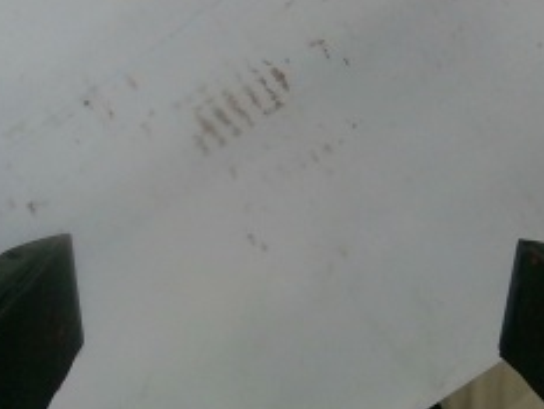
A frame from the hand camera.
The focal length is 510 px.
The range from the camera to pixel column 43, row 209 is 317 mm.
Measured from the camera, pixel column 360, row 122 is 339 mm away.
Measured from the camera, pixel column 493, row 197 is 347 mm away.
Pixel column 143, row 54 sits 325 mm from the camera.
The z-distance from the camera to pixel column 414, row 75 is 342 mm.
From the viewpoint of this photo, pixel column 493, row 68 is 348 mm away.
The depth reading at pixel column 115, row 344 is 320 mm.
